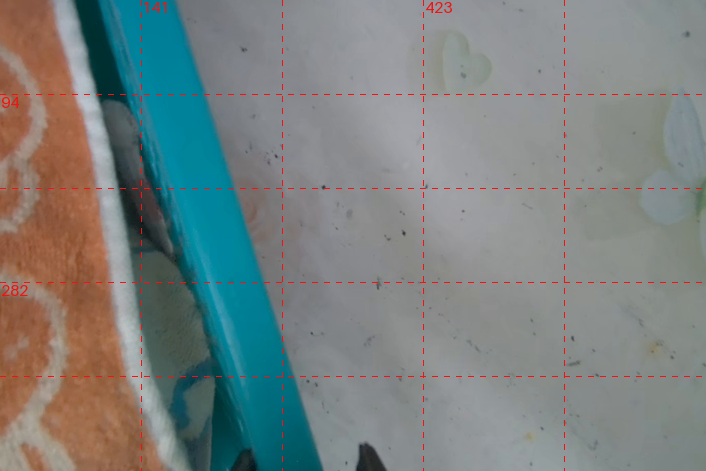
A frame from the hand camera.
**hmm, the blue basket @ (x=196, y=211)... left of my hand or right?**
left

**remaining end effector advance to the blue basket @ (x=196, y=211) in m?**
0.012

